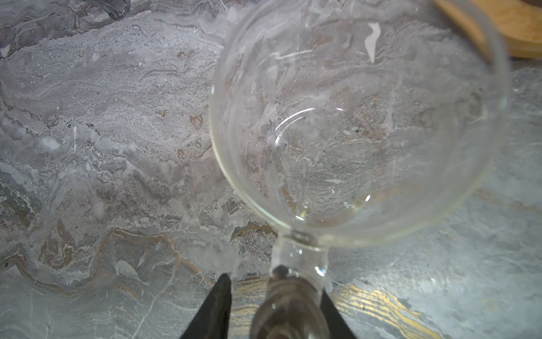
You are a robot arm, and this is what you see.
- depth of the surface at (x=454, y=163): 0.135 metres
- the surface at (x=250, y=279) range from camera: 0.159 metres
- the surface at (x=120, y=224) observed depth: 0.195 metres
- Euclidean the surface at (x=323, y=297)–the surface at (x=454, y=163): 0.138 metres
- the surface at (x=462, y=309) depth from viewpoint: 0.125 metres
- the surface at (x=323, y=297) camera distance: 0.074 metres
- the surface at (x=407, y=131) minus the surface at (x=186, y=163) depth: -0.041 metres
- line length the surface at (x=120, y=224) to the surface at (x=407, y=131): 0.273 metres
